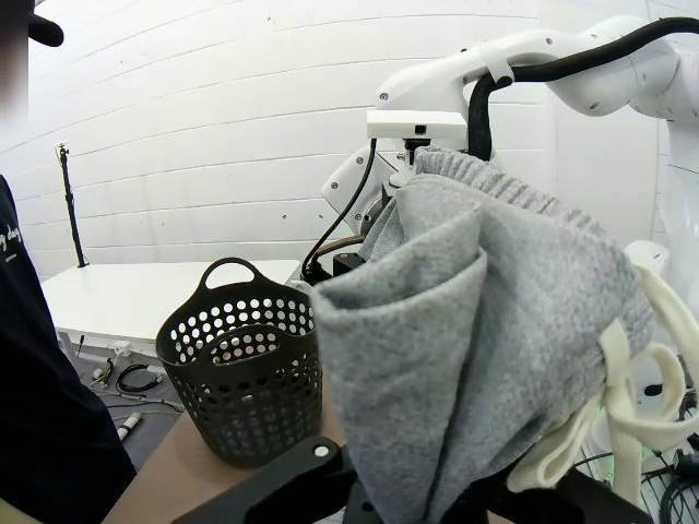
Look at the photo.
Determine whether point <79, 118> is located at a distance greater than 3 feet from the camera. Return a boolean.
Answer:
True
Camera distance of point <113, 116> (feet)?
Answer:
5.5 feet.
camera to point <607, 477> longer than camera to point <465, 266>? Return a boolean.
Answer:
True
Where along the depth axis is point <128, 98>, counting from the camera (feet)?
Answer:
5.3 feet.
Point <608, 139>: less than 10 feet from camera? Return a boolean.
Answer:
True
Find the depth of point <234, 94>. Give it in feet.
Answer:
5.1 feet.
How far does point <465, 266> sit from point <79, 118> (feet)?
Answer:
7.7 feet.
how far away is point <608, 139> from point <128, 98>
Give it in feet.
Answer:
7.3 feet.
